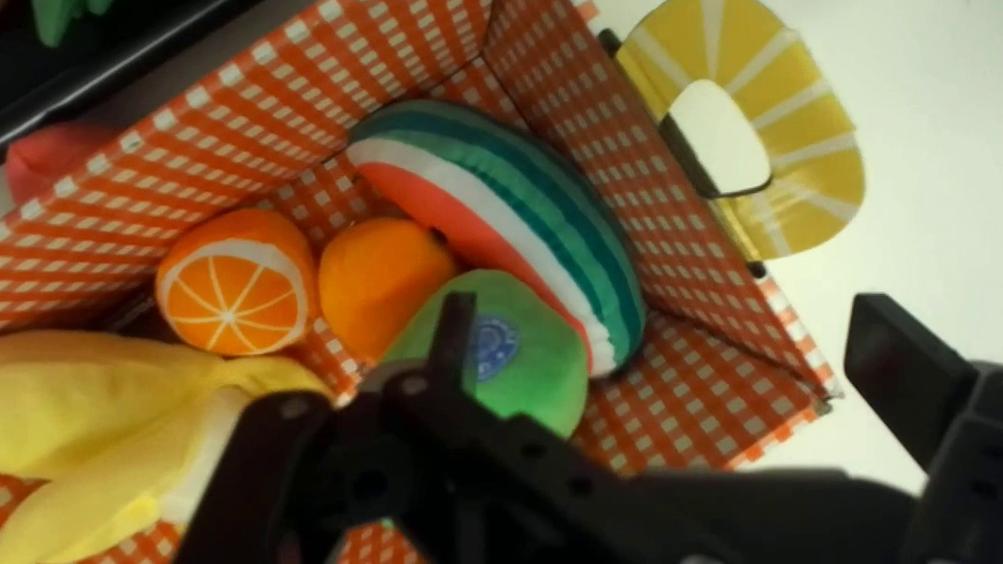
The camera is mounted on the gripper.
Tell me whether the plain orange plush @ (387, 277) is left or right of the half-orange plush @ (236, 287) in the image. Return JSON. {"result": "right"}
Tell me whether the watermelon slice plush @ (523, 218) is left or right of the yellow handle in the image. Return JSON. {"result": "left"}
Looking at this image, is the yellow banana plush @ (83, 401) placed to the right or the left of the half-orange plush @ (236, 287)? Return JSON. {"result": "left"}
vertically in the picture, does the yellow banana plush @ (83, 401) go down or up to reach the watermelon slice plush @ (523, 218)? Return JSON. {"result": "up"}
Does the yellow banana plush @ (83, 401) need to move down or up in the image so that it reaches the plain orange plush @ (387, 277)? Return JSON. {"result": "up"}
